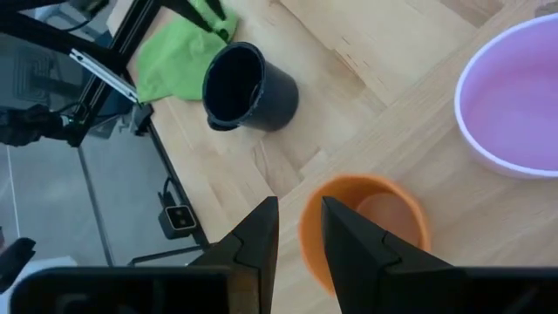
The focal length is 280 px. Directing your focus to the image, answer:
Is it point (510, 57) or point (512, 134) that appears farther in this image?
point (512, 134)

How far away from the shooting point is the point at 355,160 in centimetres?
28.8

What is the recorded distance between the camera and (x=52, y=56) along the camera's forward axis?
1683 mm

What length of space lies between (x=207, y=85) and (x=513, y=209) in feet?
1.070

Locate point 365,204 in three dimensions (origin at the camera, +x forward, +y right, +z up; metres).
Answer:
(0.270, 0.084, -0.043)

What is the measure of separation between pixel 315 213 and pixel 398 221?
0.091 metres

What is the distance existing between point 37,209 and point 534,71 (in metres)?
4.130

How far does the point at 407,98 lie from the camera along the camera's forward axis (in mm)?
266

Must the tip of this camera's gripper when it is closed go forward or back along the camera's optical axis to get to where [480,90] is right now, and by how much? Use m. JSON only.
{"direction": "forward", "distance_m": 0.097}

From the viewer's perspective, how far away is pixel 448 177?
241 mm

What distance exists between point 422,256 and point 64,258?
338.3 cm

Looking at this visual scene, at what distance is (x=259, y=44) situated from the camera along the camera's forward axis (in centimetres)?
43.5

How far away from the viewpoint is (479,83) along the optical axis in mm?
194

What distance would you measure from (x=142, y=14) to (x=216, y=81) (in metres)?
0.399

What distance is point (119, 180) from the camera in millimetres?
2221

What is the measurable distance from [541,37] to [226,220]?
0.395m

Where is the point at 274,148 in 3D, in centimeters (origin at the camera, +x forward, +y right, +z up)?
(39.9, -0.5, 1.5)

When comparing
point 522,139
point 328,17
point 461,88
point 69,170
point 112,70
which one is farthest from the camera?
point 69,170

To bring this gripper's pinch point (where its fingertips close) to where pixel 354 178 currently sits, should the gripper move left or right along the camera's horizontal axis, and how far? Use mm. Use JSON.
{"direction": "right", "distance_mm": 42}

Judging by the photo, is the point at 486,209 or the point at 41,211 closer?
the point at 486,209

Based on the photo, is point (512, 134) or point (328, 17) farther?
point (328, 17)

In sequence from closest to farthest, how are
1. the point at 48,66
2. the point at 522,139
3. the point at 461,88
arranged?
the point at 461,88 → the point at 522,139 → the point at 48,66

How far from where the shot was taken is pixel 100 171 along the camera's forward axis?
2415 millimetres

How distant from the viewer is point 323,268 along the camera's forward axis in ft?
0.678

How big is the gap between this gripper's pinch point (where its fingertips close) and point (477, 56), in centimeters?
14.2

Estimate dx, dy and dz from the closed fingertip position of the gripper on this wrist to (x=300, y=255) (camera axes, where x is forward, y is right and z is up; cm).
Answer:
(20.1, 1.4, -8.7)

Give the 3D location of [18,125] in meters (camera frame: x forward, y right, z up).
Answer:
(0.630, -0.584, 0.077)
